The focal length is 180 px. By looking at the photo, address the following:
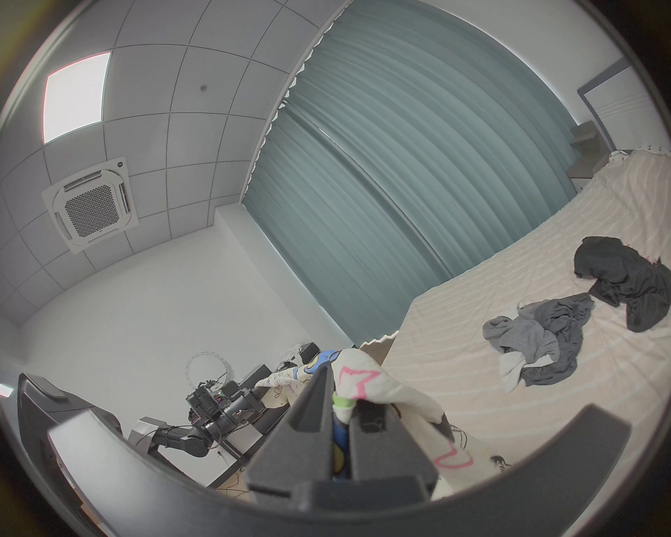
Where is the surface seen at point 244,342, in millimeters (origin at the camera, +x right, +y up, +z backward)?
(-1136, -923, -2025)

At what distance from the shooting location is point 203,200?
205.8 cm

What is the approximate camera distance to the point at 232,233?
2.326m

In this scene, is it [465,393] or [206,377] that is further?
[206,377]

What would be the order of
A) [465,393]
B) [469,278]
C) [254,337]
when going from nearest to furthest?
[465,393] → [469,278] → [254,337]

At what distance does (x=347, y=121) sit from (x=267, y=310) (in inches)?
94.48

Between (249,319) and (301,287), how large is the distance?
82.9 centimetres

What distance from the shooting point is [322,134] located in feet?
4.997

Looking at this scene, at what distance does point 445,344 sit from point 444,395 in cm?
28.0

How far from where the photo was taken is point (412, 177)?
1288 millimetres

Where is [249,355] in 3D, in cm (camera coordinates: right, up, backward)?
(-106.0, -106.9, -197.6)

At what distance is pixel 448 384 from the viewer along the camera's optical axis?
520 mm

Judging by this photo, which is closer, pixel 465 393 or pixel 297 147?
pixel 465 393

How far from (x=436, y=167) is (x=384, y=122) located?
565mm

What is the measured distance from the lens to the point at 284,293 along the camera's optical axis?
233.9 cm

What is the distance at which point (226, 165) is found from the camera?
6.196 ft

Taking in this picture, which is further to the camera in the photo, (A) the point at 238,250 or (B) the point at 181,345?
(A) the point at 238,250

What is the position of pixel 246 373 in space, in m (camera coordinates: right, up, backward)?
(-1.061, -1.254, -1.856)

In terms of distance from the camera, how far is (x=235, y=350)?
1922 millimetres

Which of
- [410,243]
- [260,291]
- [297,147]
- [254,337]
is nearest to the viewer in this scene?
[410,243]

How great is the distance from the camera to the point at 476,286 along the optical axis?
0.876 m

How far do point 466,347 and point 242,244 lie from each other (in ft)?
8.543

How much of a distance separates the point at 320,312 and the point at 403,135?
2.241 m
